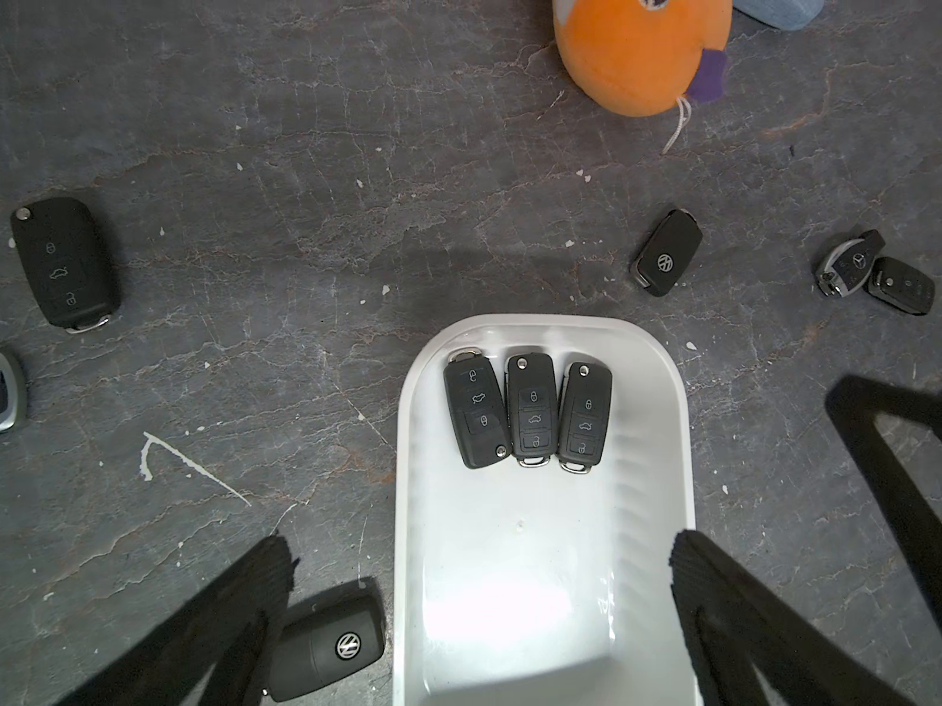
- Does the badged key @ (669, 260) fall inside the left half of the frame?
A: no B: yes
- A
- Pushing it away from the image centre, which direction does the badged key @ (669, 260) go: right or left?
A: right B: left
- A
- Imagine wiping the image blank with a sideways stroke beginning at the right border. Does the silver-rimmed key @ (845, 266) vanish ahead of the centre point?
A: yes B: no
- A
